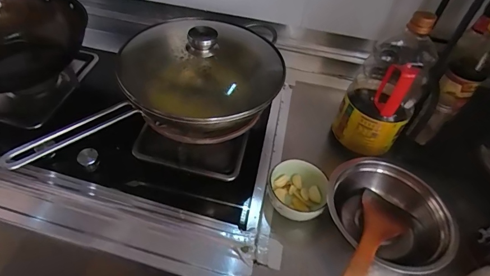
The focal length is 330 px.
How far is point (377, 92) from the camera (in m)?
0.56
